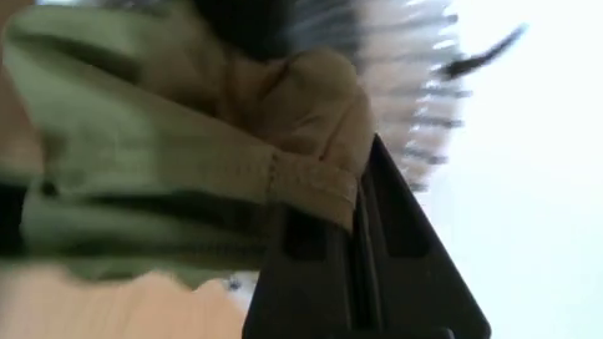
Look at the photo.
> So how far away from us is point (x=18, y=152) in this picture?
About 0.558 m
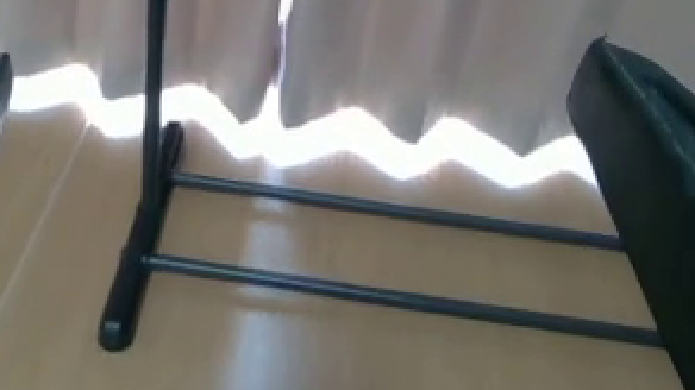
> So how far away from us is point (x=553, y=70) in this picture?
About 1.169 m
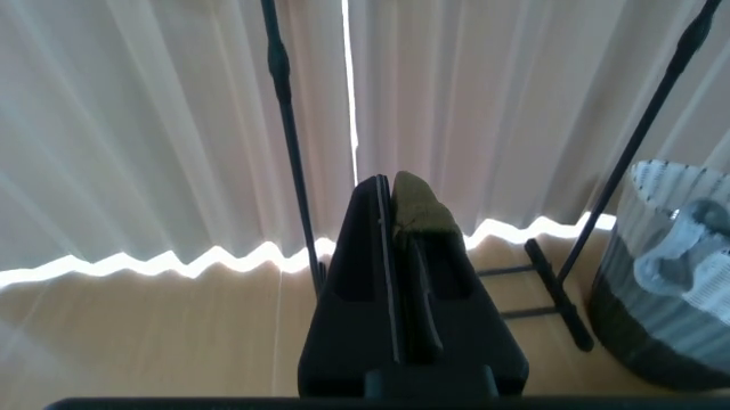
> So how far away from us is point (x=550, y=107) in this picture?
About 1.033 m
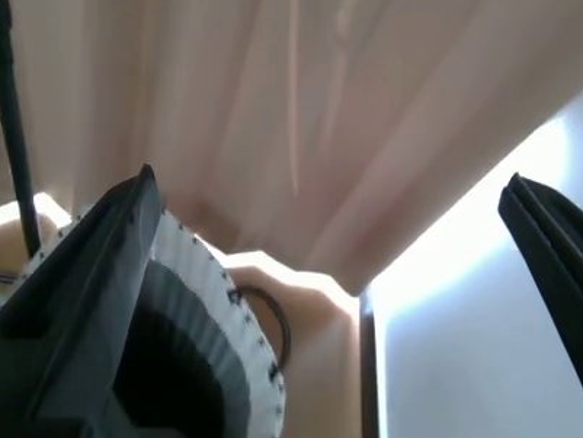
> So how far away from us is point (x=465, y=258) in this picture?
About 0.996 m
